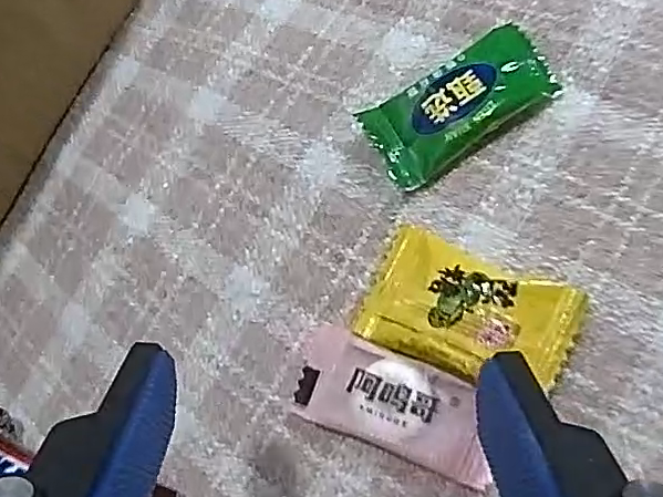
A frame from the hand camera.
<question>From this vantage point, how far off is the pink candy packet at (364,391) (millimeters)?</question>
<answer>approximately 139 mm</answer>
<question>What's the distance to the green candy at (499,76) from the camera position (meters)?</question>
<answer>approximately 0.155 m</answer>
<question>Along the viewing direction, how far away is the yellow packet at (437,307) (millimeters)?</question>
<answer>approximately 136 mm</answer>
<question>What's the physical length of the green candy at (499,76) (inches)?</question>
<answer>approximately 1.8 in</answer>
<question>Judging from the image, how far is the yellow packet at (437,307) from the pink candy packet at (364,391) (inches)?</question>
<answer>approximately 0.9 in</answer>
